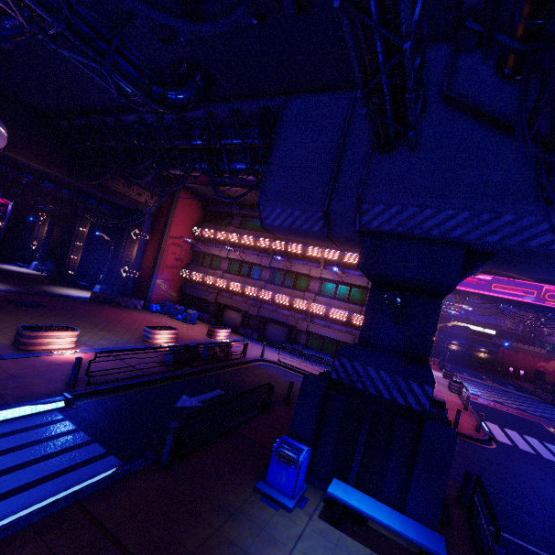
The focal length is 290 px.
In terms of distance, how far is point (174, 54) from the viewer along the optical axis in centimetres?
1112

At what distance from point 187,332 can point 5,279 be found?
1747cm

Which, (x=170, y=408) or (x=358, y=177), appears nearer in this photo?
(x=358, y=177)

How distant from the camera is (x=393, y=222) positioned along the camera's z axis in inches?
329

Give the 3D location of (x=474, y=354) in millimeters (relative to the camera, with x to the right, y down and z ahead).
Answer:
(39417, 15458, 58778)

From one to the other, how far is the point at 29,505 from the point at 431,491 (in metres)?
8.53

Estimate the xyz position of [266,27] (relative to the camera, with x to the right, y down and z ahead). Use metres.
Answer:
(-0.32, -7.66, 8.96)

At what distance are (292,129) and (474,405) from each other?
86.1 feet

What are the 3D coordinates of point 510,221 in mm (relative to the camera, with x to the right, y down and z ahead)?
(5508, -1331, 6960)

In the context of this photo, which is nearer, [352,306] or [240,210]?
[352,306]

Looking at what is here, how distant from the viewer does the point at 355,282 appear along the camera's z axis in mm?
23759

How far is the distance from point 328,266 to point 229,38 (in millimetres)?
18090

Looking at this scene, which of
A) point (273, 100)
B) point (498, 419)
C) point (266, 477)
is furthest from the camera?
point (498, 419)

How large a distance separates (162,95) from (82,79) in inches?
300

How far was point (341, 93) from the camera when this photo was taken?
10.7m

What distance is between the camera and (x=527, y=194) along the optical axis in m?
6.70

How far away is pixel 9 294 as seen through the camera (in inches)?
817

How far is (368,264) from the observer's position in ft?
29.1

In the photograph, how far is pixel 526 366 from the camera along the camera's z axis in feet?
180

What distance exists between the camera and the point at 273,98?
12.0 metres

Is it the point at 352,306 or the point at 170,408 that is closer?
the point at 170,408

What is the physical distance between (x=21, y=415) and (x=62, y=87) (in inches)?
652

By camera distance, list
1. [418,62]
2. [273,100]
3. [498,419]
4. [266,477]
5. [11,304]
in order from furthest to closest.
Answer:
[498,419], [11,304], [273,100], [266,477], [418,62]
